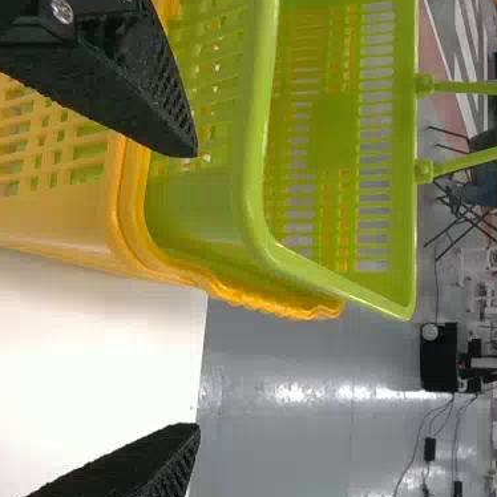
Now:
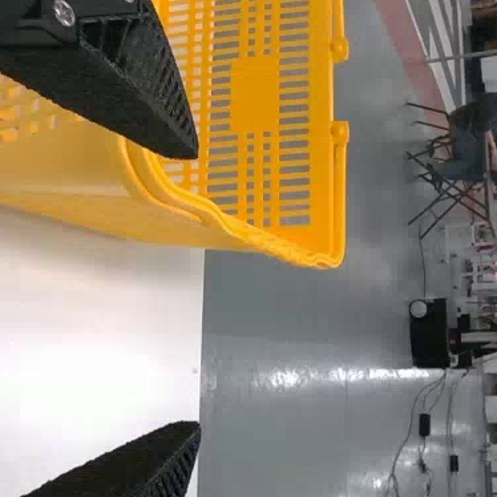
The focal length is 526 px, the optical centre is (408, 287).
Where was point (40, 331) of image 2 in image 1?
[32, 368]
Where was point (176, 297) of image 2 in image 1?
[175, 330]
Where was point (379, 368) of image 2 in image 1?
[386, 389]
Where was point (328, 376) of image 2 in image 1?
[335, 396]
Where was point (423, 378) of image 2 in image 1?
[431, 401]
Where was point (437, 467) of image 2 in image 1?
[441, 492]
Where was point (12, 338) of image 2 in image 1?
[3, 376]
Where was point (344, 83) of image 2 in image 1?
hidden
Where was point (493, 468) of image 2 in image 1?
out of view
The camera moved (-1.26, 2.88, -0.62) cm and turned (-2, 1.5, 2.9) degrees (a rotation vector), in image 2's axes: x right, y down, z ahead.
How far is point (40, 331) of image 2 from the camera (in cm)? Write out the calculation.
In image 1: (32, 368)
Lens distortion: too large to triangulate
Depth by eye ~ 38.5 cm
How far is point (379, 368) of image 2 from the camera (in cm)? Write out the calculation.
In image 1: (386, 389)
Lens distortion: small
Corrected for the turn = (386, 389) rotated by (2, -1.5, -2.9) degrees = (377, 372)
Shift in y = 372 - 368 = 4 px, too small to triangulate
Depth by eye ~ 358.3 cm
